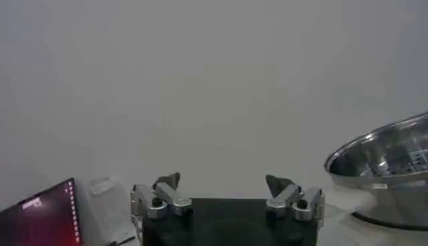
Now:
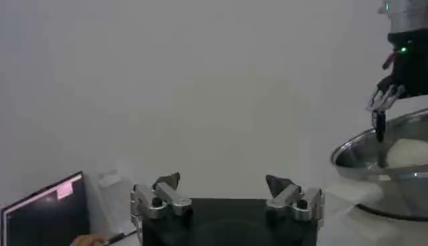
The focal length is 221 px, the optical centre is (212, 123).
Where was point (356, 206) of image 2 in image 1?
[351, 215]
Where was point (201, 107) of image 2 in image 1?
[196, 113]
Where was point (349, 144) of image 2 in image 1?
[342, 150]
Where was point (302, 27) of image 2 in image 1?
[296, 35]
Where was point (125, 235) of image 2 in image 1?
[118, 244]
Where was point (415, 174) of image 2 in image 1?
[407, 183]
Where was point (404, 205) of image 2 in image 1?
[397, 214]
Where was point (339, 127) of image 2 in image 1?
[332, 133]
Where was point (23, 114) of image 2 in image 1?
[13, 119]
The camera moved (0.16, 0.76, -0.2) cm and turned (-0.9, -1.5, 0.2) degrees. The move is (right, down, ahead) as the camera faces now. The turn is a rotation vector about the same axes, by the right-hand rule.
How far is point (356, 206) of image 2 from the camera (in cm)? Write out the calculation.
Match in image 1: (351, 215)
Lens distortion: small
Without the rotation = (351, 215) rotated by (0.9, 1.5, -0.2) degrees = (359, 212)
Disparity in y = 212 - 206 = 6 px, too small to triangulate
Estimated depth ≈ 37.7 cm
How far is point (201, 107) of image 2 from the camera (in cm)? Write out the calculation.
Match in image 1: (196, 113)
Lens distortion: small
Without the rotation = (196, 113) rotated by (0.9, 1.5, -0.2) degrees = (202, 110)
Disparity in y = 110 - 107 = 3 px, too small to triangulate
Estimated depth ≈ 68.1 cm
